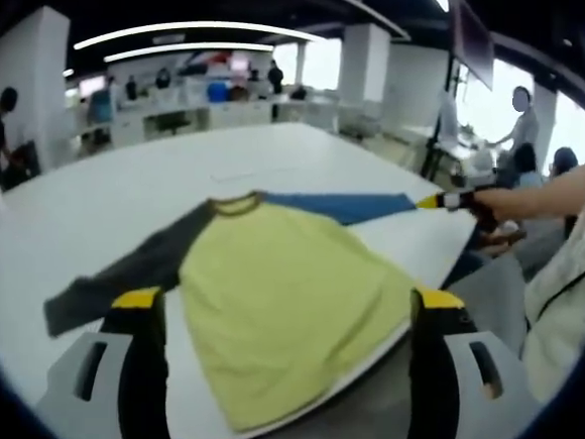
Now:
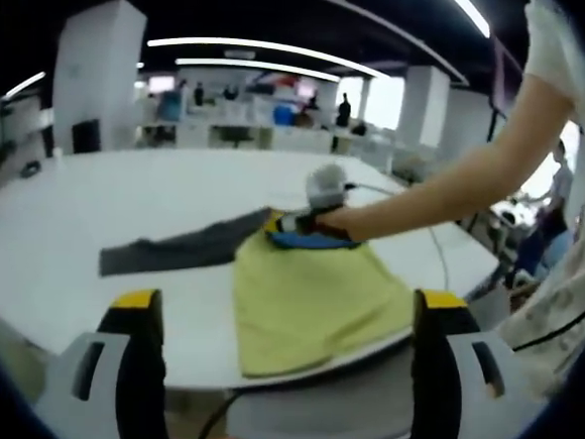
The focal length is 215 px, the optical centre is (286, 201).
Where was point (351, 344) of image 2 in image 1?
[351, 357]
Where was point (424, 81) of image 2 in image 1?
[362, 39]
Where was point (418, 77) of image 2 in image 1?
[356, 36]
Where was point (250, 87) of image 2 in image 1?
[182, 70]
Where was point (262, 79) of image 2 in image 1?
[194, 60]
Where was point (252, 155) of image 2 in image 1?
[191, 141]
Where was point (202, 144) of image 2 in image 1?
[139, 139]
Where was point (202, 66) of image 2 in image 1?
[131, 58]
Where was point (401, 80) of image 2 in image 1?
[338, 40]
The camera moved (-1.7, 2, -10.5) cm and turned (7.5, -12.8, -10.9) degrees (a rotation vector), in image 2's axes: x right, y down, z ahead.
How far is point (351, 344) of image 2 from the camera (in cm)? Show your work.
In image 1: (351, 357)
Lens distortion: too large to triangulate
Estimated depth ≈ 27.3 cm
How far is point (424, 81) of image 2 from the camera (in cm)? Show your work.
In image 1: (362, 39)
Lens distortion: too large to triangulate
Estimated depth ≈ 328.2 cm
